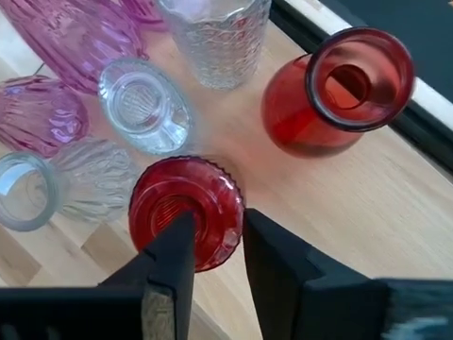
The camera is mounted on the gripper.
Q1. The red vase at <185, 184> stays where it is. Does the pink vase at <80, 33> need to move up or down in the image to get there?
A1. down

Q2. Tell me whether the red vase at <185, 184> has to head closer to the camera or farther from the camera to reach the pink vase at <80, 33>.
A2. farther

Q3. Answer right or left: which side of the gripper is the pink vase at <80, 33> on in the image?
A3. left

Q4. which direction does the red vase at <185, 184> need to be dragged to reach the pink vase at <80, 33>, right or left?
A4. left

